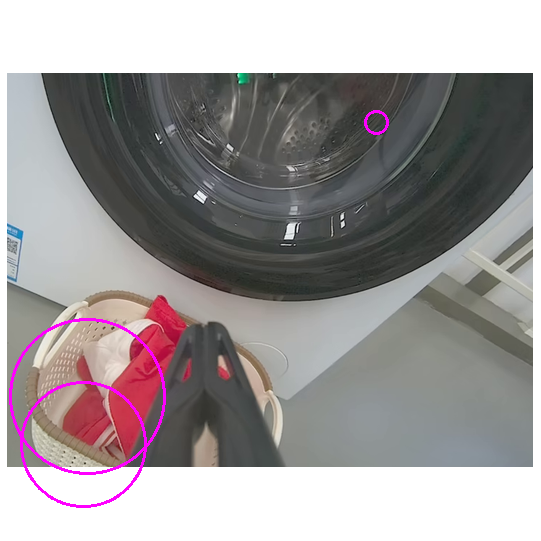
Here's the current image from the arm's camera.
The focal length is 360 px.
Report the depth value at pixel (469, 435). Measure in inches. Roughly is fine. Pixel (469, 435) sits about 36 inches away.
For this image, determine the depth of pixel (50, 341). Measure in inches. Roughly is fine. That's 13 inches.
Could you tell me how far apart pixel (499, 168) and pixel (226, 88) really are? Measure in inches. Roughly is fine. About 11 inches, straight-line.
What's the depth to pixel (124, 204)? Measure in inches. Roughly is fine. 15 inches.
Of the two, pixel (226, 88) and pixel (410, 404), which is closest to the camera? Pixel (226, 88) is in front.
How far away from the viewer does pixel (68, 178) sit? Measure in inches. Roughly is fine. Looks like 15 inches.
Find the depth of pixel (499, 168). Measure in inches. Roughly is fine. Somewhere near 14 inches.
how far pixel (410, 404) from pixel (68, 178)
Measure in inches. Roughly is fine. I get 34 inches.
